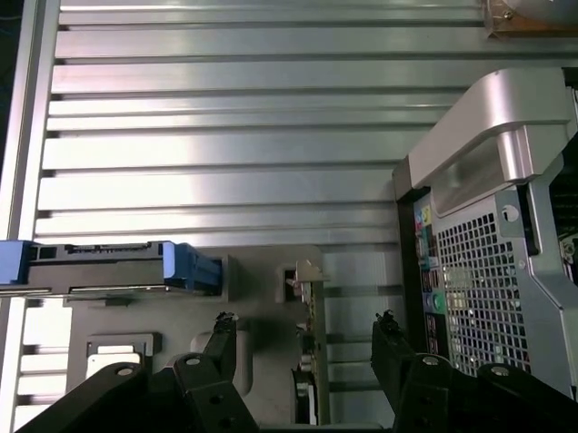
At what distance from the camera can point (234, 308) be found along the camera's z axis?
0.310 metres

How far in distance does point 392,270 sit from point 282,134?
6.57 inches

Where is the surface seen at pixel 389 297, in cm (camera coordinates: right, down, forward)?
(9.0, 7.3, 32.0)

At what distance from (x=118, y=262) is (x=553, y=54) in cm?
46.1

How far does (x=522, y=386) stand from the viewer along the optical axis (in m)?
0.086

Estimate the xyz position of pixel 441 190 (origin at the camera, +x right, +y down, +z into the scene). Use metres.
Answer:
(0.117, -0.020, 0.274)

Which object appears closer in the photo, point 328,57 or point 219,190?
point 219,190

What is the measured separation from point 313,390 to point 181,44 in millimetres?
352

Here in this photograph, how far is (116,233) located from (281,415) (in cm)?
21.7

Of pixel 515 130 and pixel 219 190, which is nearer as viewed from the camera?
pixel 515 130

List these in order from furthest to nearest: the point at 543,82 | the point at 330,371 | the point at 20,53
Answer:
the point at 20,53 → the point at 330,371 → the point at 543,82

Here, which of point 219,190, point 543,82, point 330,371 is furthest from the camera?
point 219,190

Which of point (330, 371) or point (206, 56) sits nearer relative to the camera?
point (330, 371)

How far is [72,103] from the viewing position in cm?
35.7

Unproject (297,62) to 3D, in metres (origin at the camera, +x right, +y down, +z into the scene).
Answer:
(0.009, -0.160, 0.371)

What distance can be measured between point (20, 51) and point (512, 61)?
20.23 inches

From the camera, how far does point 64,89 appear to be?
1.183 feet

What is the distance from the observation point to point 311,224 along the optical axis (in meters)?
0.334

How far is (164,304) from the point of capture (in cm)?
30.8

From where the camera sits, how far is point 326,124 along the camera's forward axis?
0.356m

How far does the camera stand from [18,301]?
1.030ft

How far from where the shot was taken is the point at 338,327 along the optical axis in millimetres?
315

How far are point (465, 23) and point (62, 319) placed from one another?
0.500 m
